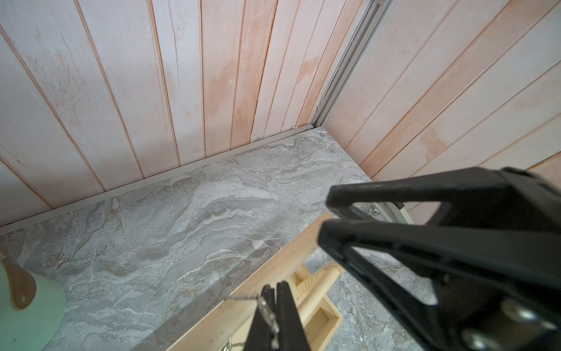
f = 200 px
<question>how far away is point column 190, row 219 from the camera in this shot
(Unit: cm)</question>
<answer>38.5 centimetres</answer>
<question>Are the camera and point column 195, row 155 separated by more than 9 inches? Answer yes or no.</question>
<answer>yes</answer>
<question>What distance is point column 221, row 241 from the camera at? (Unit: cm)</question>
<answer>37.9 centimetres</answer>
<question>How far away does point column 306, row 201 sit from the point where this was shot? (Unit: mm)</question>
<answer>488 millimetres</answer>
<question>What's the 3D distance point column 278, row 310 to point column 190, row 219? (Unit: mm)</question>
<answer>353 millimetres</answer>
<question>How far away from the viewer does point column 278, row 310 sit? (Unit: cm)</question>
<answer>7.5 centimetres</answer>
